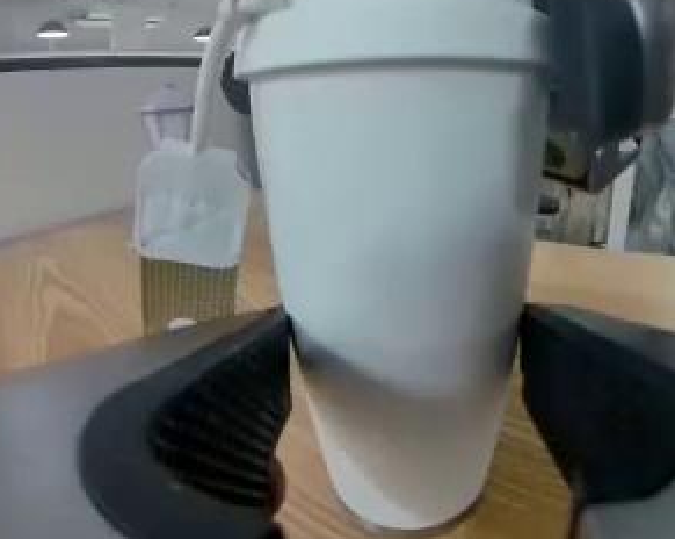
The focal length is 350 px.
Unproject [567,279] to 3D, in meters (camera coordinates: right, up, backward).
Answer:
(0.202, -0.021, -0.281)

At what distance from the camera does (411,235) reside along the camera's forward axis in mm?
64

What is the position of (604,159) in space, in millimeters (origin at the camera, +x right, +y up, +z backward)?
(118, 42, -122)

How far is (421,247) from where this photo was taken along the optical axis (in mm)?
66

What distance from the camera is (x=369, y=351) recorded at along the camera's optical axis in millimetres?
83

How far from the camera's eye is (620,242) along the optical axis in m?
0.849

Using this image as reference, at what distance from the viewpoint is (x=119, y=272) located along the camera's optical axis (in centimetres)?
37.4

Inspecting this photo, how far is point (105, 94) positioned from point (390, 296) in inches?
25.66

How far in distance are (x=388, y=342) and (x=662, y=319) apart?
0.263m

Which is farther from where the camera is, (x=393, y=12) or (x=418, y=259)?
(x=418, y=259)

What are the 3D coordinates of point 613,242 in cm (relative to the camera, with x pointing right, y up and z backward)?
(80.9, 2.4, -85.9)

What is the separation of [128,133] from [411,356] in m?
0.654

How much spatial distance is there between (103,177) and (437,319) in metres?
0.648

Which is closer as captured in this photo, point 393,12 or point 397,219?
point 393,12

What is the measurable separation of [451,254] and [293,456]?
0.162 meters

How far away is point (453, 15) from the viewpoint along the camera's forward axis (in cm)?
4.1

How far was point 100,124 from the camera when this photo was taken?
0.515 meters

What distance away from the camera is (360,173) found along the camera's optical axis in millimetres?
60

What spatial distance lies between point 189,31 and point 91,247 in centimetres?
718.0

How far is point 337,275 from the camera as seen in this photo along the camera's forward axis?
0.075m
